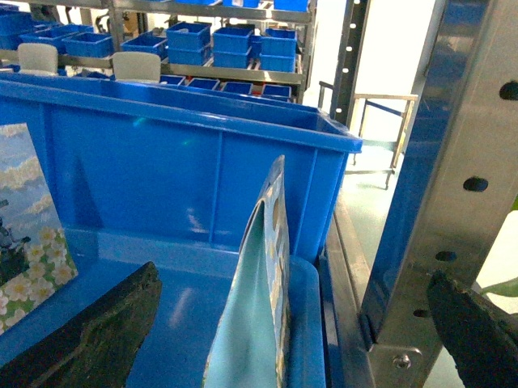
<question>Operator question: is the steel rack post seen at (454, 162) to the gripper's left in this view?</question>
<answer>No</answer>
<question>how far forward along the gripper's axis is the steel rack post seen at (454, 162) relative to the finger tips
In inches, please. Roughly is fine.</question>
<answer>Approx. 3in</answer>
